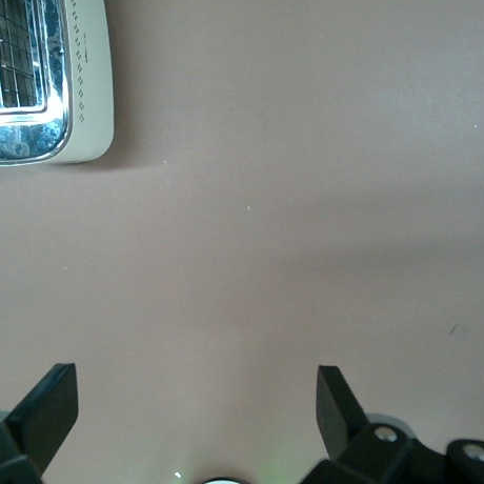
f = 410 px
Taken left-right from the claw, the toaster @ x=8, y=68 is located 223 millimeters to the left.
Along where the gripper points, the separation between its tips and the toaster @ x=8, y=68 is 298 millimeters.
In image space, the end effector points at the toaster @ x=8, y=68 after moving up.
